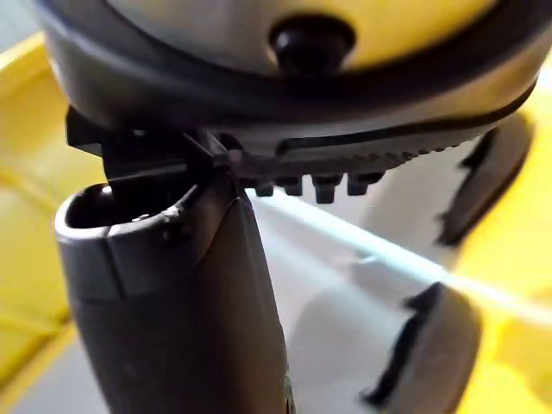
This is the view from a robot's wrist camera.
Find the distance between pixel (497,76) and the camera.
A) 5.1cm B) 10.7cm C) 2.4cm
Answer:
A)
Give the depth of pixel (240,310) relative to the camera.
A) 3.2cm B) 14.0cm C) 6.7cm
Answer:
C)
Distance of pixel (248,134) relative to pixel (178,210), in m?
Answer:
0.022m
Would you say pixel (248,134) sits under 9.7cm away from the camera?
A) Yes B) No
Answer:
A)
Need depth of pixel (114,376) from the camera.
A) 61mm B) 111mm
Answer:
A)
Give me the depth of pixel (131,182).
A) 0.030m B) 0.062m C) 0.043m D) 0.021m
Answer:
B)
